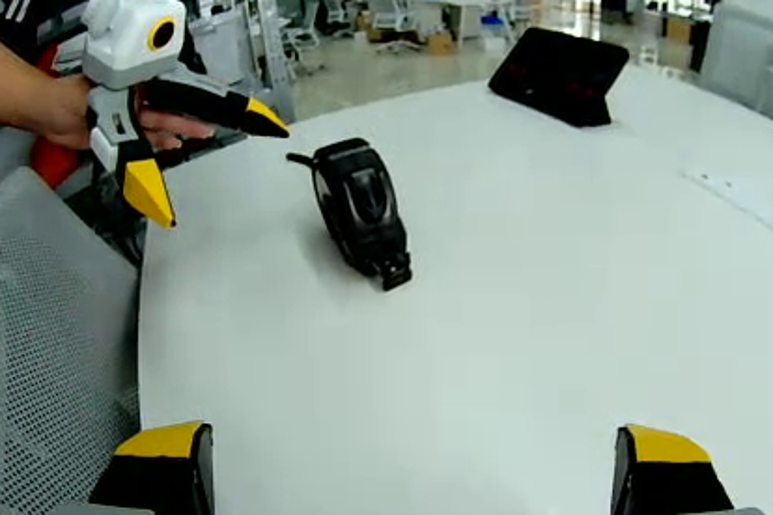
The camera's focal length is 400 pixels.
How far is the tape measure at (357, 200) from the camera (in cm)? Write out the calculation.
Physical size: about 11.4 cm
Endpoints: (327, 146), (404, 283)
Size in the image = sqrt((404 - 327)^2 + (283 - 146)^2) = 157 px
Depth = focal length * physical size / size in the image = 400 * 11.4 / 157 = 29.0 cm
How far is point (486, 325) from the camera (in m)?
0.241
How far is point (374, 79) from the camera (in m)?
3.468
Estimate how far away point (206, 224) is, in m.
0.366
